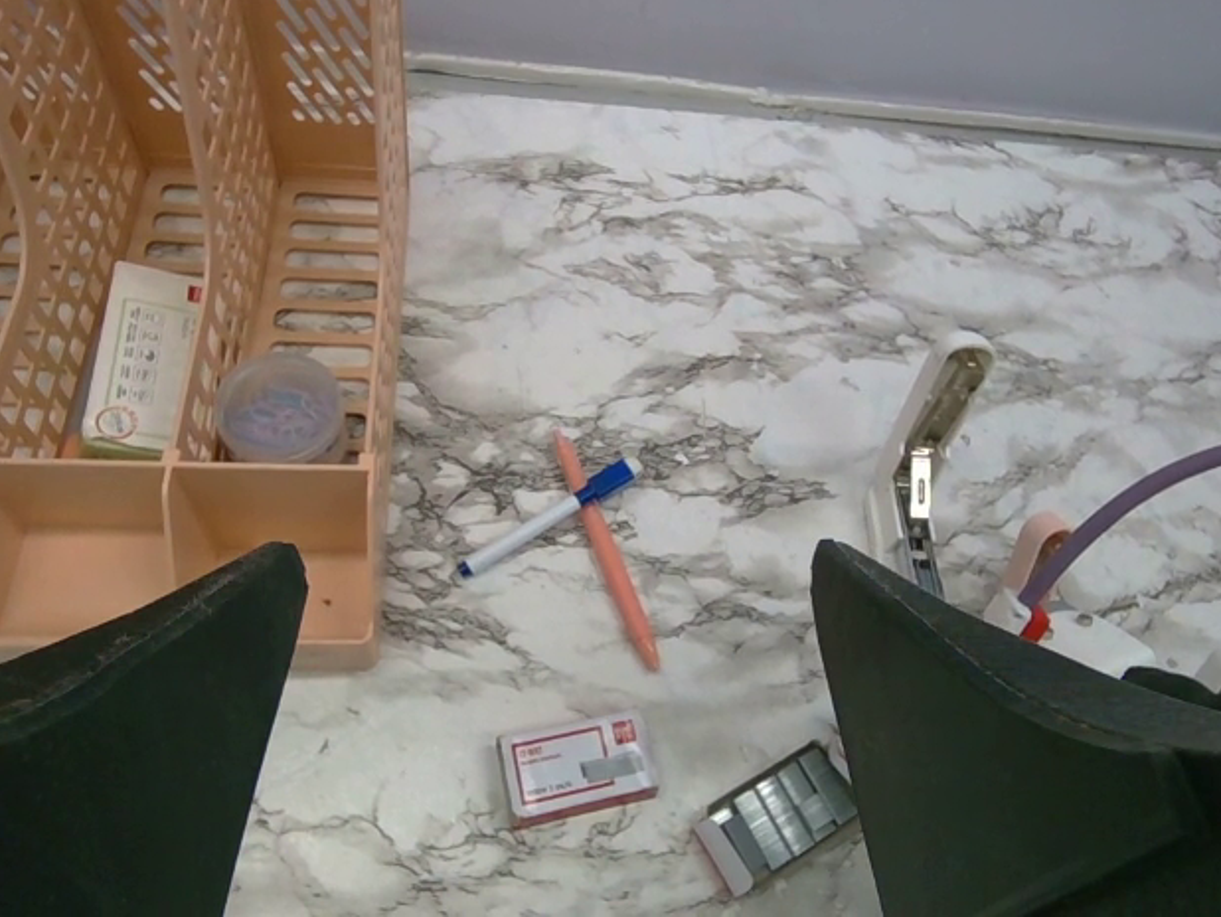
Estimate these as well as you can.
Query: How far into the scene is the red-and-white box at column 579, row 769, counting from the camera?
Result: ~38.6 cm
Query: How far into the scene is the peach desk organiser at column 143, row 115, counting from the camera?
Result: ~49.8 cm
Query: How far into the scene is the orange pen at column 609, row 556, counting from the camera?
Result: ~44.7 cm
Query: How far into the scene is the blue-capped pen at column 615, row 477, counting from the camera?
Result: ~45.4 cm
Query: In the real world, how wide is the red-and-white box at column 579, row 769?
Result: ~3.8 cm
